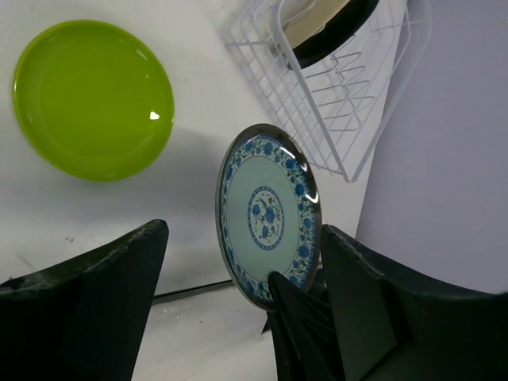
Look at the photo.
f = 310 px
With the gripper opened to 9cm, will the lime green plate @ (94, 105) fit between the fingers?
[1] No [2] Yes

1

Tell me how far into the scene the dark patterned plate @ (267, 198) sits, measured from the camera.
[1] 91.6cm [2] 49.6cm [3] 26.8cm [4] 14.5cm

3

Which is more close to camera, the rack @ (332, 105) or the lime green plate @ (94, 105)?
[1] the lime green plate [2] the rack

1

